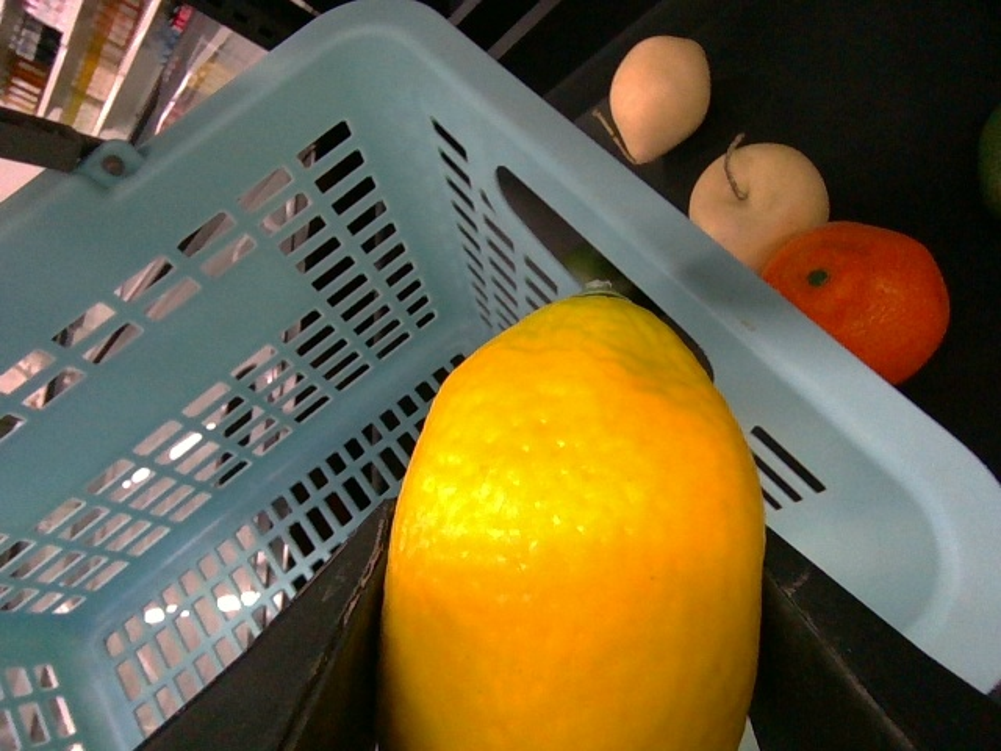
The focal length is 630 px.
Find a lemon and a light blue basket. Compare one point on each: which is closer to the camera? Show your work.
Lemon: pixel (577, 531), depth: about 6.8 cm
Light blue basket: pixel (235, 313), depth: about 26.8 cm
Compare the depths: 6.8 < 26.8
Closer: lemon
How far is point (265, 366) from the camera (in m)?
0.301
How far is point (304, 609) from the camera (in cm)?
7.1
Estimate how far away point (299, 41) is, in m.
0.218
